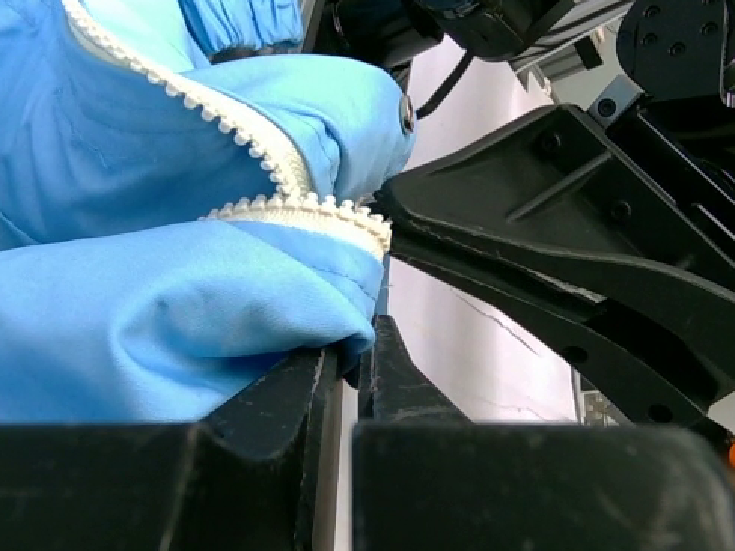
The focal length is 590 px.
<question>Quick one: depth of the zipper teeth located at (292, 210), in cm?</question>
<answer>11.9 centimeters</answer>
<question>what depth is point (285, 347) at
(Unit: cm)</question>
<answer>11.2 centimeters</answer>
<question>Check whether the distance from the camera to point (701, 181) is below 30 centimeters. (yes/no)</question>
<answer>yes</answer>
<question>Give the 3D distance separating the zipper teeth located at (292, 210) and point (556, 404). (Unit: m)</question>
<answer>0.571 meters</answer>
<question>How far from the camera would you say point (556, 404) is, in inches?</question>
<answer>24.7 inches</answer>
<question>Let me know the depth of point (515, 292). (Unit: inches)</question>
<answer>6.5 inches</answer>
